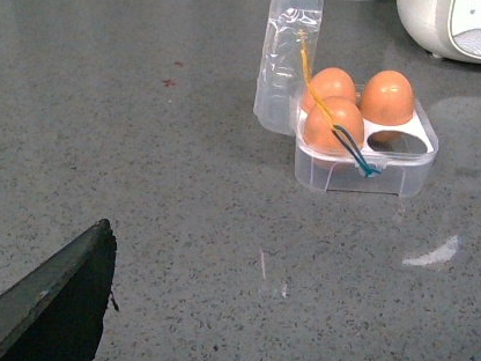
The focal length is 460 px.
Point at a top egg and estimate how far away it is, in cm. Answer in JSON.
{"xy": [386, 101], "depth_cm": 33.7}
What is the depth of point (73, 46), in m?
0.531
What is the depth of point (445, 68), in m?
0.523
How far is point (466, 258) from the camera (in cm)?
27.8
